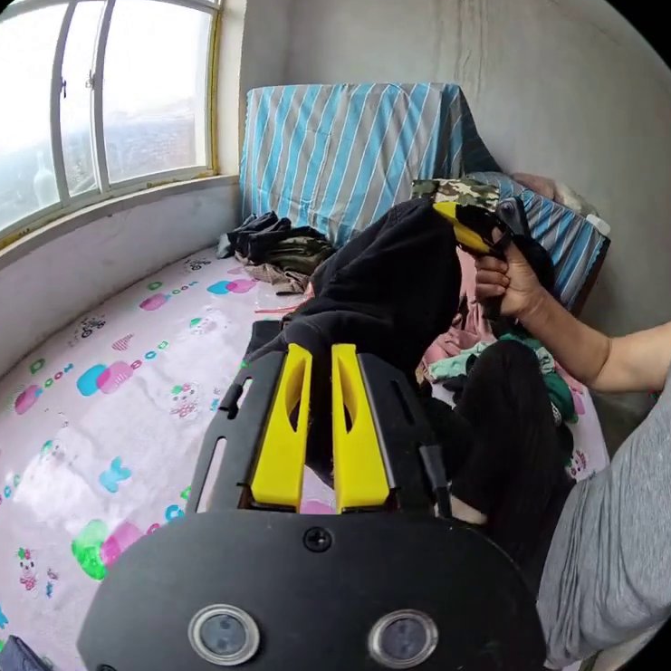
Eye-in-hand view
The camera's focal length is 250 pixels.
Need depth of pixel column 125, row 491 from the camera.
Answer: 400 millimetres
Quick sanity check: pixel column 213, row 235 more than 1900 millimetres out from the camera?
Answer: No
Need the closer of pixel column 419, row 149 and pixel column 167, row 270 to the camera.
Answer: Pixel column 419, row 149
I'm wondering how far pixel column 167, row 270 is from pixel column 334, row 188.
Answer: 1050 millimetres
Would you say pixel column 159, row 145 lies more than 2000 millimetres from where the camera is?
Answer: No
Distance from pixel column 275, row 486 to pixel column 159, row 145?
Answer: 1937 millimetres
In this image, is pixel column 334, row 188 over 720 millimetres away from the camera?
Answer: Yes
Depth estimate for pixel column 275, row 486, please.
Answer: 61 millimetres
